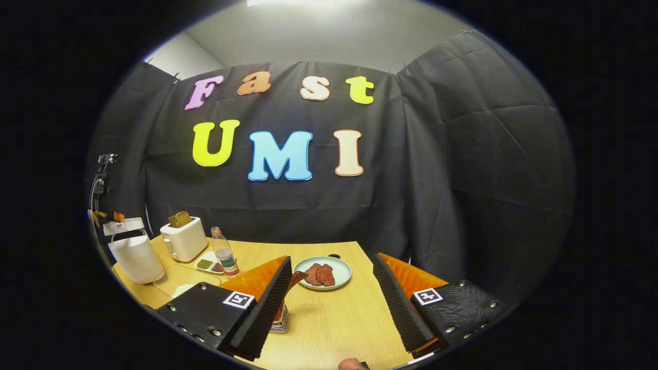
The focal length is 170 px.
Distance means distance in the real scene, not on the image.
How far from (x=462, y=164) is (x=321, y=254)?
77.5 centimetres

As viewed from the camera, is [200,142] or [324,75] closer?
[200,142]

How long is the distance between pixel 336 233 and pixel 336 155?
1.632ft

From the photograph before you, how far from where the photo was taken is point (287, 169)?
86.8 cm

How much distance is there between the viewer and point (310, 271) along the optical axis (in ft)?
1.609

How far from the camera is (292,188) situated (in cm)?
87.3

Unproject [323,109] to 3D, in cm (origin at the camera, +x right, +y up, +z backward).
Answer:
(-4.5, 53.0, -88.7)

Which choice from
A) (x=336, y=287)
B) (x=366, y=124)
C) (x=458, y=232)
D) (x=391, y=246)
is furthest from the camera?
(x=366, y=124)

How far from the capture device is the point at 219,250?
1.244 ft

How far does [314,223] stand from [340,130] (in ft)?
2.022

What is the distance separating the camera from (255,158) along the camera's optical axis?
837 millimetres

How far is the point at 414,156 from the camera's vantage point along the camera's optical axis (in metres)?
0.803

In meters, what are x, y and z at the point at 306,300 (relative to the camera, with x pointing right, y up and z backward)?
(-0.070, -0.354, -0.357)

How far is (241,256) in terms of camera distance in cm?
57.6

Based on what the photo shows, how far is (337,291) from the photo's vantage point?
1.325 feet

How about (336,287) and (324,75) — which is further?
(324,75)

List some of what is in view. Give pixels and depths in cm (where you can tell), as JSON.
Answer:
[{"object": "worktop", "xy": [334, 313], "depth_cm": 30.2}, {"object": "chopstick holder", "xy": [281, 321]}, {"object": "wooden spoon", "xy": [297, 280]}, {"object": "pale green plate", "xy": [342, 271], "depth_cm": 49.3}]

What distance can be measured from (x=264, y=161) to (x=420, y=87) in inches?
43.08
